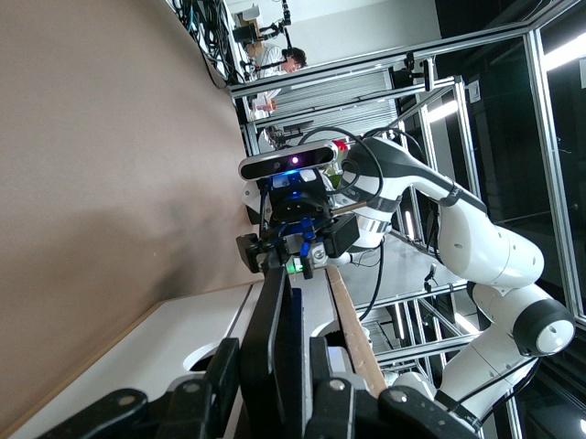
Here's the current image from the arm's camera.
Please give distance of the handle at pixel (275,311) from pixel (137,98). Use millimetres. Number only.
422
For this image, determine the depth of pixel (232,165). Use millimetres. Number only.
1082
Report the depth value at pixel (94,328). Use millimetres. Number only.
291
